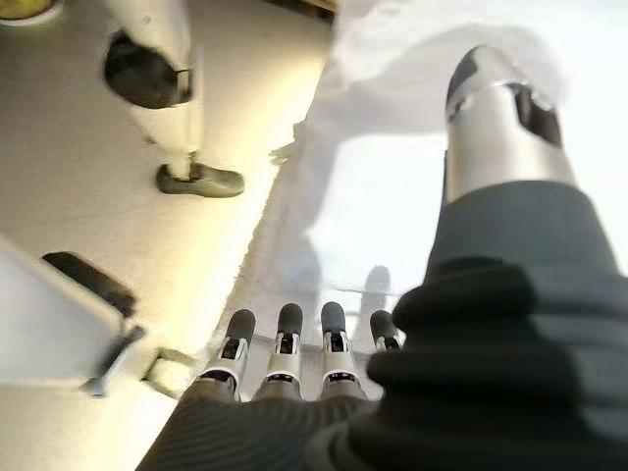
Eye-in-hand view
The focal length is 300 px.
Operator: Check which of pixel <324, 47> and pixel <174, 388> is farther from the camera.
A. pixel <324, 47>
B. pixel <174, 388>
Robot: A. pixel <324, 47>
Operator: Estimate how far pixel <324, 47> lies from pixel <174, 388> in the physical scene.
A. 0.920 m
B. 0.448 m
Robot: A. 0.920 m
